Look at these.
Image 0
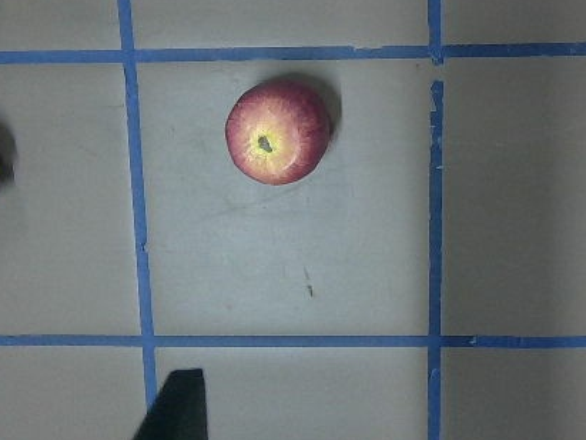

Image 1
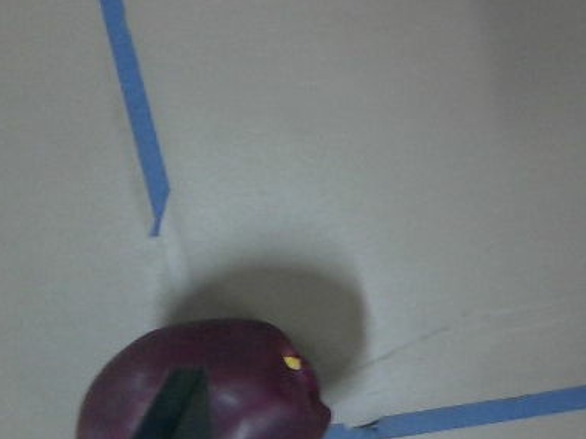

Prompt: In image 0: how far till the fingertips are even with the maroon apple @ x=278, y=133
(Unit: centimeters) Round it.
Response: 31 cm

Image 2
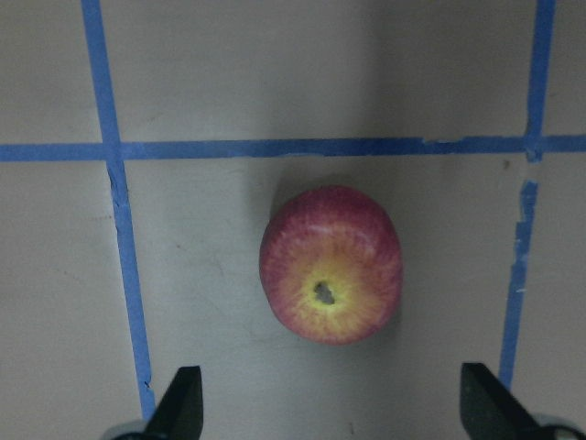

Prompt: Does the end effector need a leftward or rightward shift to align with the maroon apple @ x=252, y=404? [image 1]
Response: left

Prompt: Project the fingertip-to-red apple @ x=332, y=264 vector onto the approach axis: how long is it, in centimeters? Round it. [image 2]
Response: 4 cm

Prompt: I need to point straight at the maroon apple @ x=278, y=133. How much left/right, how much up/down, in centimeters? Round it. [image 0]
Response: 7 cm to the left, then 3 cm up

